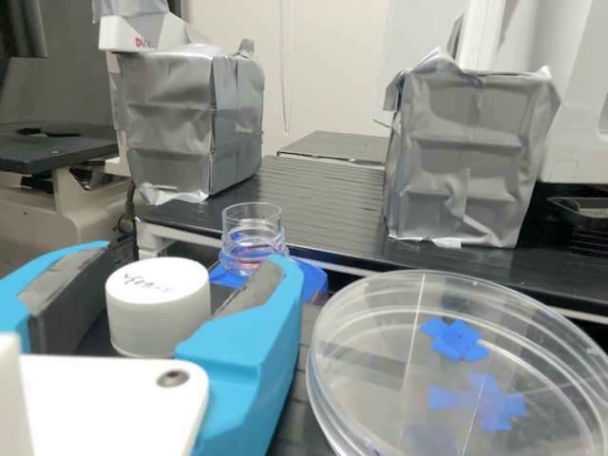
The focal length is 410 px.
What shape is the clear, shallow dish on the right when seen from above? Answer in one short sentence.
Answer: The clear dish is round.
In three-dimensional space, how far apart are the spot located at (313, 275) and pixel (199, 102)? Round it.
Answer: 17 centimetres
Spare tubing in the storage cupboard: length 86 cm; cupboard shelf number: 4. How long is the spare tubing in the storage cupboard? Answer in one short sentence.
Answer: The spare tubing is 86 cm long.
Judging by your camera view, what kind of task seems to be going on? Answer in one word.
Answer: Labwork
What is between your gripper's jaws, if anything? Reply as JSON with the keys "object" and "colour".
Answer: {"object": "round container or lid with handwriting on top", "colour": "white"}
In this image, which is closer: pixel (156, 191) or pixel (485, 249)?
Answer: pixel (485, 249)
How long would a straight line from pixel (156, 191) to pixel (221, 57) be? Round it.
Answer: 13 centimetres
